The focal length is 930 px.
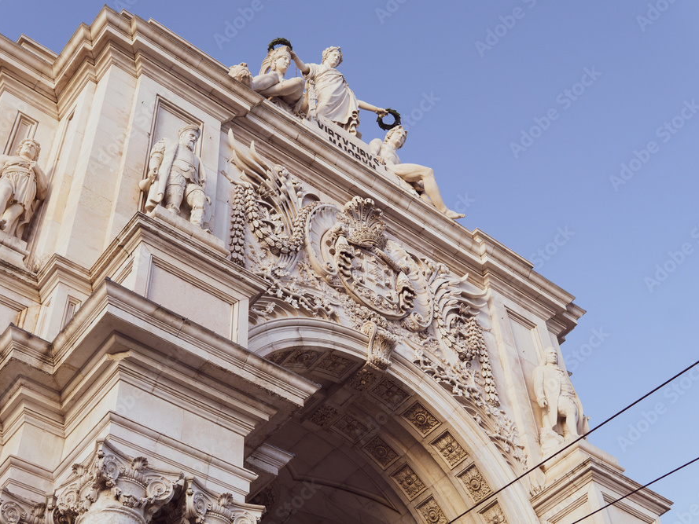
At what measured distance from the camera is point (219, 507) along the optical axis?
8.58 meters

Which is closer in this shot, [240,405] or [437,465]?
[240,405]

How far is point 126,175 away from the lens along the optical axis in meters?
12.2

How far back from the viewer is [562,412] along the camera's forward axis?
49.4 ft

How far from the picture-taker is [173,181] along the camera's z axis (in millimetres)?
11875

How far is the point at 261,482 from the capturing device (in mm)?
10412

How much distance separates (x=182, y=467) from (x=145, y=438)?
0.44m

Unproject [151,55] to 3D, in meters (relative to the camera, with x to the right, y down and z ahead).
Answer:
(-2.96, -3.09, 13.91)

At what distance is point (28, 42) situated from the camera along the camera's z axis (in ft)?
46.8

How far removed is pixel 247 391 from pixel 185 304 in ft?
4.13

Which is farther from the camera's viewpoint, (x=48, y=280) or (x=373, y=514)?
(x=373, y=514)

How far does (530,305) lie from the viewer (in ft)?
57.5

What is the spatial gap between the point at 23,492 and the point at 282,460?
2.88m

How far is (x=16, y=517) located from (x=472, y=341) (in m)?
8.52

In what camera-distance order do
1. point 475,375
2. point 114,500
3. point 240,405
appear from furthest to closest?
point 475,375, point 240,405, point 114,500

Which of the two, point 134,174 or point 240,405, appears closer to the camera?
point 240,405

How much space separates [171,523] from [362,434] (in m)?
6.35

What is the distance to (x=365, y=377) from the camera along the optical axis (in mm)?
13589

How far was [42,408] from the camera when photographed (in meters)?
9.43

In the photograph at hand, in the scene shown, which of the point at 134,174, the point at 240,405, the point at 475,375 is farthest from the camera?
the point at 475,375

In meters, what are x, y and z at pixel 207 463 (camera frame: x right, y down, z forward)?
(-1.36, 1.92, 8.90)

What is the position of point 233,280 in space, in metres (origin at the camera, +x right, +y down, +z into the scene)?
(-1.34, 0.22, 10.71)

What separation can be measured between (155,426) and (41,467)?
1280 millimetres
